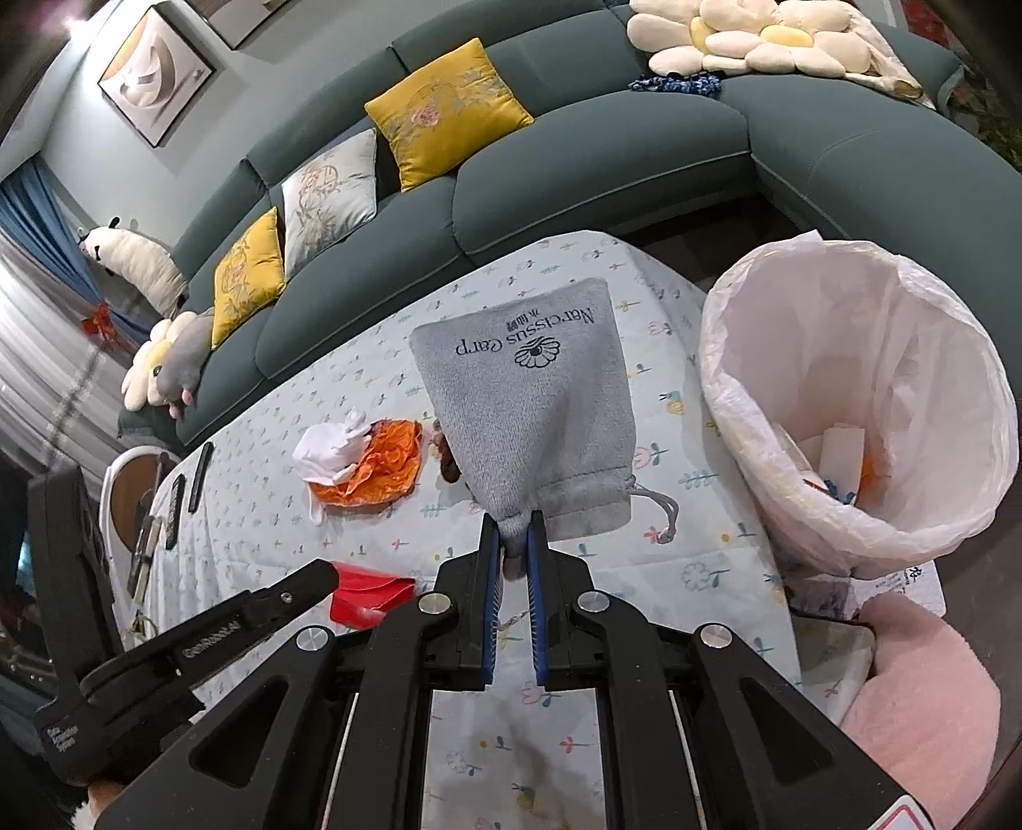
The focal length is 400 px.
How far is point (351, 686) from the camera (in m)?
0.06
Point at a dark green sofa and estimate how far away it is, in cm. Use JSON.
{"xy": [575, 172], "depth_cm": 66.2}
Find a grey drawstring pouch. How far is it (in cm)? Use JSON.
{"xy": [536, 408], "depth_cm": 11.5}
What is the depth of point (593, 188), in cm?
67.0
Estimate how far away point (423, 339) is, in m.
0.13
